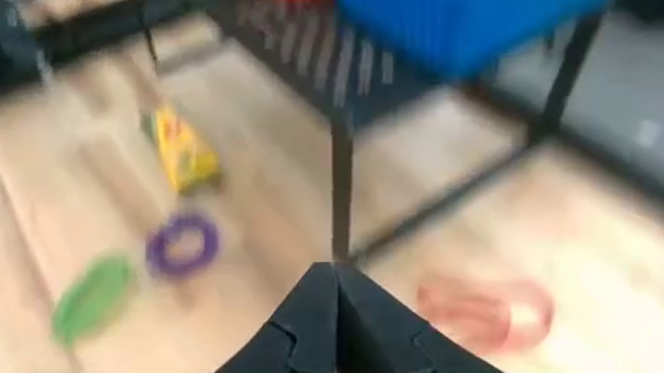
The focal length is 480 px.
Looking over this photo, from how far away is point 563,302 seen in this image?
317 mm

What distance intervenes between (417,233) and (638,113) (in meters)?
1.777

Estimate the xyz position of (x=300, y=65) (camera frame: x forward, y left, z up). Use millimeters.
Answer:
(255, 17, 64)

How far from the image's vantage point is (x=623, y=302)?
0.317 meters

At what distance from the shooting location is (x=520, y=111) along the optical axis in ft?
1.388

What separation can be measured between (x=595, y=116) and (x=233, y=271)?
1.772 m

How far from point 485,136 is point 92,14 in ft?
1.454

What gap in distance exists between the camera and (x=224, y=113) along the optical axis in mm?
438

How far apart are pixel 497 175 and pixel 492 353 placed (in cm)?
15.0

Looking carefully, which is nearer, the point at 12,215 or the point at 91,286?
the point at 91,286

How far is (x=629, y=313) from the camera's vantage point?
1.026 ft

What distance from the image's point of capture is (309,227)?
35.3 cm

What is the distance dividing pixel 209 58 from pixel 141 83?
7.5 cm

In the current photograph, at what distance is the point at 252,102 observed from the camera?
1.472 feet

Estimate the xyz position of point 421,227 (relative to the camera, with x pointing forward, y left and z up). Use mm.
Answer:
(355, -64, -30)

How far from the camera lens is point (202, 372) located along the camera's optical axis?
279 millimetres

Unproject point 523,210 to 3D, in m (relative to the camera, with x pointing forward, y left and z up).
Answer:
(0.367, -0.142, -0.018)

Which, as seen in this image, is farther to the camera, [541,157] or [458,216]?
[541,157]

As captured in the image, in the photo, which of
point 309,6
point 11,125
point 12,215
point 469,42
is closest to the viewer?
point 469,42

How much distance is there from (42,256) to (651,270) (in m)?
0.425

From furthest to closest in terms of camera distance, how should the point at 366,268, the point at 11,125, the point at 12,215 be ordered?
the point at 11,125 > the point at 12,215 > the point at 366,268

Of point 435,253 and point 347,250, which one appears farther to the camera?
point 435,253

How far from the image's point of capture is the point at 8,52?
460mm
